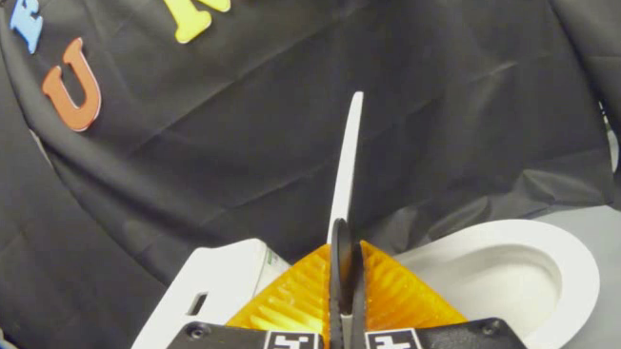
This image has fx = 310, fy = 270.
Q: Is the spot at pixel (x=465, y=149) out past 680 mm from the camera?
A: yes
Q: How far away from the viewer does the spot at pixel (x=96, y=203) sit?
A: ~1069 mm
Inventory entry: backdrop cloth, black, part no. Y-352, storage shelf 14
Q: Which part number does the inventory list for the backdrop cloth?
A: The part number listed for the backdrop cloth is Y-352.
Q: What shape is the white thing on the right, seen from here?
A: Oval, with a wide rim
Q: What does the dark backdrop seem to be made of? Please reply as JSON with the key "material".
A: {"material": "fabric"}
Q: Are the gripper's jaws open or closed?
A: Closed
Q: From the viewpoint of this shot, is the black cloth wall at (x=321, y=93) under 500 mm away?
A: no
